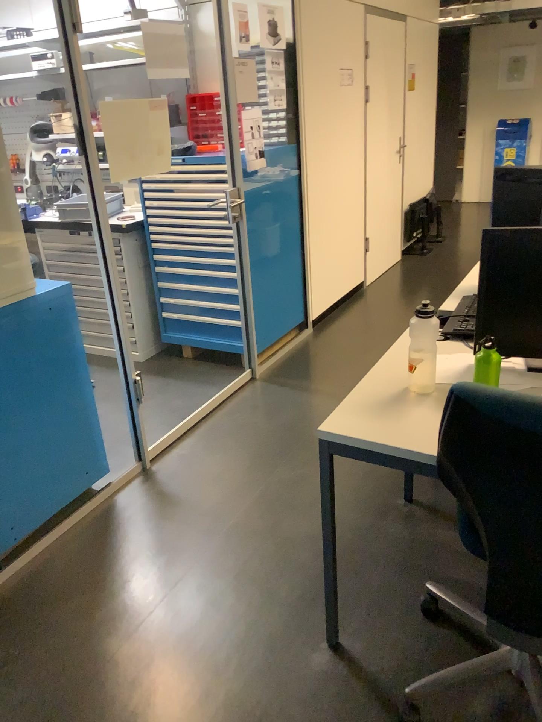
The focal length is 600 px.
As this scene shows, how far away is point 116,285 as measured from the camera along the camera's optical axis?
375 cm

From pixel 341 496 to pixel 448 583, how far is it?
574 millimetres

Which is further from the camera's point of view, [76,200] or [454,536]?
[76,200]

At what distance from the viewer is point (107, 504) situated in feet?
8.14

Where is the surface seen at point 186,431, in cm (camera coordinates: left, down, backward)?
(42, 39, -301)

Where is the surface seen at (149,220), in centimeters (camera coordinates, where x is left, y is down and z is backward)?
(73, -81, -366)

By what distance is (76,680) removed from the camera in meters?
1.72

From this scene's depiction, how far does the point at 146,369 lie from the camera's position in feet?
12.4

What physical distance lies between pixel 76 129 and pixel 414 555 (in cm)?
192

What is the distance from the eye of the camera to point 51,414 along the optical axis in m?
2.26

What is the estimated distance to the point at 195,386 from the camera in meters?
3.50

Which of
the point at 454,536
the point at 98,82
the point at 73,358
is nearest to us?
the point at 454,536

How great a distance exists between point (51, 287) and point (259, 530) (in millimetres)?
1205

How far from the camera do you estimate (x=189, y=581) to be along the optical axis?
2.05 meters

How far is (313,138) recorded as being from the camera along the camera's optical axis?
151 inches

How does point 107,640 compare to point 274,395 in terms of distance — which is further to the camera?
point 274,395

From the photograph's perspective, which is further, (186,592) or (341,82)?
(341,82)

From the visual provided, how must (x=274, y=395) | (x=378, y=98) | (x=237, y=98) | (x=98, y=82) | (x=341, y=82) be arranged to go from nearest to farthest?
1. (x=237, y=98)
2. (x=274, y=395)
3. (x=98, y=82)
4. (x=341, y=82)
5. (x=378, y=98)

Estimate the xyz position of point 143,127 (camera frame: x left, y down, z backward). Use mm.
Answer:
(518, -932, -2465)

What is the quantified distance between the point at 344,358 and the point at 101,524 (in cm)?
189

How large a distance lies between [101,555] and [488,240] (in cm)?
170

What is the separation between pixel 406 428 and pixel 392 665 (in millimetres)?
722

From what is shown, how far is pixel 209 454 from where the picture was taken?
9.23 ft
